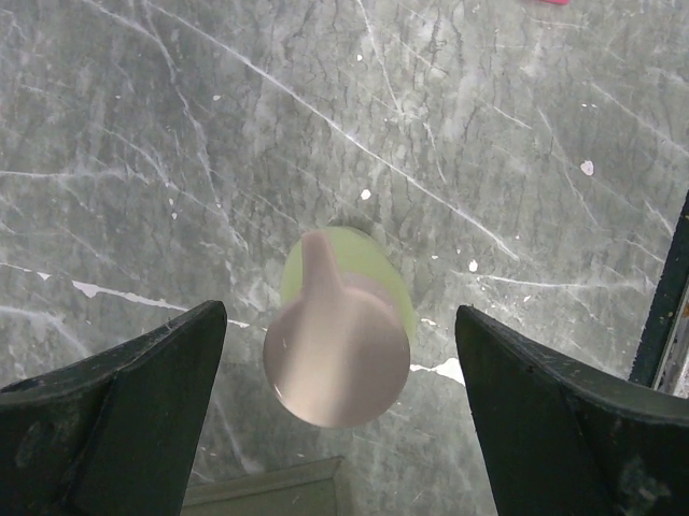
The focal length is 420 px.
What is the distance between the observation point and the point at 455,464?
0.326 m

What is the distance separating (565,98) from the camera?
0.296 metres

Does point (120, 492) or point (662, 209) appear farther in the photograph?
point (662, 209)

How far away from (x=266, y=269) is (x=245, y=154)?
8.7 cm

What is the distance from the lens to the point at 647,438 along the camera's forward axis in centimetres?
6.0

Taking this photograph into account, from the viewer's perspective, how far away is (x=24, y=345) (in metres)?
0.335

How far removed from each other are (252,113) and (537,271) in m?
0.240

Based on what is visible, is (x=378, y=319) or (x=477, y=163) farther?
(x=477, y=163)

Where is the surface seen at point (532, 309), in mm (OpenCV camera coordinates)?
(140, 36, 311)

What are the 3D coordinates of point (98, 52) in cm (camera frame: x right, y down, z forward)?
(-18.2, -15.6, 31.1)

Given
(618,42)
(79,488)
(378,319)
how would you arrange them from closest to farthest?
1. (79,488)
2. (378,319)
3. (618,42)

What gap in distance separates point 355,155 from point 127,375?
0.819 ft

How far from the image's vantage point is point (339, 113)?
0.305 meters

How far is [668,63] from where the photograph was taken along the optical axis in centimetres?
29.1

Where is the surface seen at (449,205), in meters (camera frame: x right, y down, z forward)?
(0.077, -0.040, 0.307)

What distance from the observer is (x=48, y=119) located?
1.041 feet

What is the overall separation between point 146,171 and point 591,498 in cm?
32.9

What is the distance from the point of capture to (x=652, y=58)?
0.954 feet

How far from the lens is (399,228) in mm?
311

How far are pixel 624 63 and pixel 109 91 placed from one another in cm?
37.4

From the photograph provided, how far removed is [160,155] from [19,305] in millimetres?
168

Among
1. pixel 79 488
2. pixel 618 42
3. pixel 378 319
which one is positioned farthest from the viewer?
pixel 618 42

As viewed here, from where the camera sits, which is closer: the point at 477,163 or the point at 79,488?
the point at 79,488
